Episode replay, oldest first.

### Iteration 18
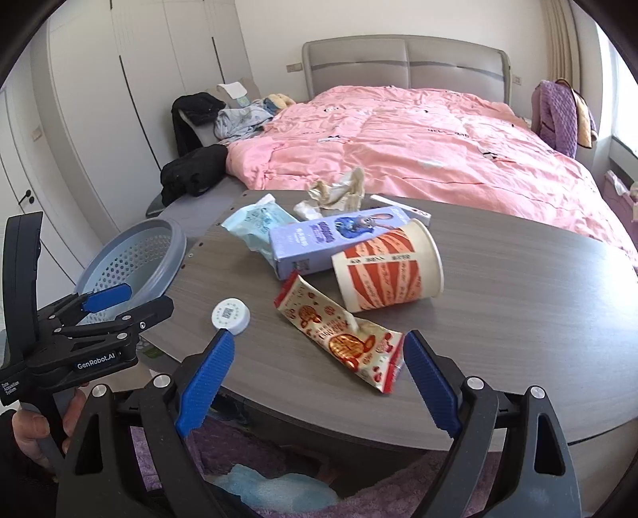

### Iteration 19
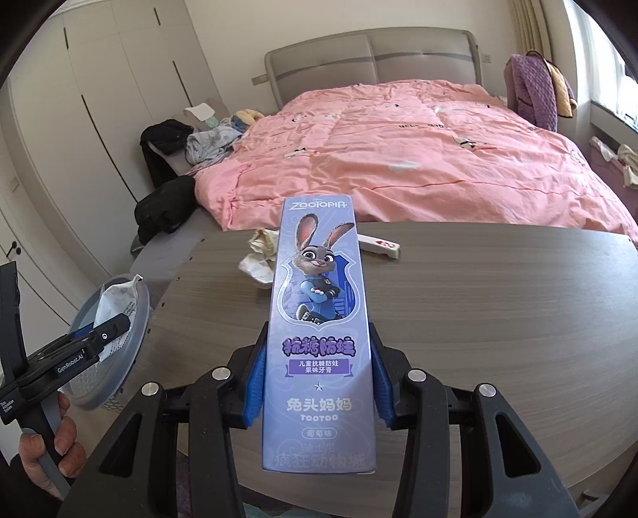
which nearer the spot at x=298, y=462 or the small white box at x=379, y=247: The spot at x=298, y=462.
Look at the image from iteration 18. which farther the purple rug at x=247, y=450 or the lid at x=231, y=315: The purple rug.
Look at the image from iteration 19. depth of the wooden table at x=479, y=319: 18 cm.
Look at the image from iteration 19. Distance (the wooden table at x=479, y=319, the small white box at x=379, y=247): 13 cm.
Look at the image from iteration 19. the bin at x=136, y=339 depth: 25 cm.
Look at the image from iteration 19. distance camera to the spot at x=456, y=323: 19 cm.
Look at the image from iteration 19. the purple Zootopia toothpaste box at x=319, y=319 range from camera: 10 cm.
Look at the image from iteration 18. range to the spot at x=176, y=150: 145 cm.
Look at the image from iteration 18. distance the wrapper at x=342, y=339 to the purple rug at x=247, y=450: 43 cm.
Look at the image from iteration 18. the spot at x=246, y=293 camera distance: 26 cm.
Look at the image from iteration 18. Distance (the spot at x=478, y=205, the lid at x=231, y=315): 52 cm.
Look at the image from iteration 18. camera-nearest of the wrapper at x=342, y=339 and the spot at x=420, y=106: The wrapper at x=342, y=339.
